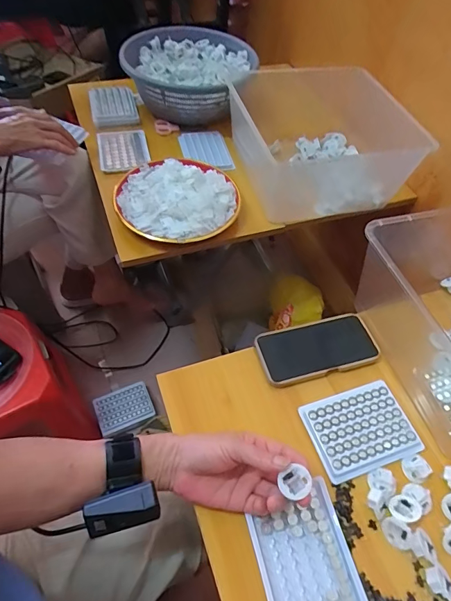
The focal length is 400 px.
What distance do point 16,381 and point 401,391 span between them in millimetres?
615

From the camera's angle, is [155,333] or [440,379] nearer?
[440,379]

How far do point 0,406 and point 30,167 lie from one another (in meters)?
0.403

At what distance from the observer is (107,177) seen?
0.692 metres

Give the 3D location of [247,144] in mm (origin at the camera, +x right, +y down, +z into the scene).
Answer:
(39, -280, 717)

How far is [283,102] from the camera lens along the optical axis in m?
0.806

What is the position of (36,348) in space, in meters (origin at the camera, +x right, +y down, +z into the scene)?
(-0.348, 0.089, 0.736)

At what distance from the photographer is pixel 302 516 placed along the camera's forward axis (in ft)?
1.419

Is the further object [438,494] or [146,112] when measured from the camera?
[146,112]

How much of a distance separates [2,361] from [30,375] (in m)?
0.052

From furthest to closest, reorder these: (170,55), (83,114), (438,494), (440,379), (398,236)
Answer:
(83,114) → (170,55) → (398,236) → (440,379) → (438,494)

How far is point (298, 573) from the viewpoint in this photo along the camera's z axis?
1.333ft

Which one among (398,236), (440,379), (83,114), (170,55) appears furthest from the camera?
(83,114)

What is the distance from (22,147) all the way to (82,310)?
54.7 cm

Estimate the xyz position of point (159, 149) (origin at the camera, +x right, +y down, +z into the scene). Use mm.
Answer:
(-128, -295, 782)

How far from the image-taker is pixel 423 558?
41.4 cm

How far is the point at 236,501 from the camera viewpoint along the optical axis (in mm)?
424

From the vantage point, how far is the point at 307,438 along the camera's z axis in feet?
1.593

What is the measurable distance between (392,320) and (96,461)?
1.416 feet

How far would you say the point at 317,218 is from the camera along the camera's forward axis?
0.709 m

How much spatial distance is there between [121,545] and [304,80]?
31.89 inches

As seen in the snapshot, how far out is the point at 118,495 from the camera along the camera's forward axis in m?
0.385

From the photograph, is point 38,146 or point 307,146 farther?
point 307,146
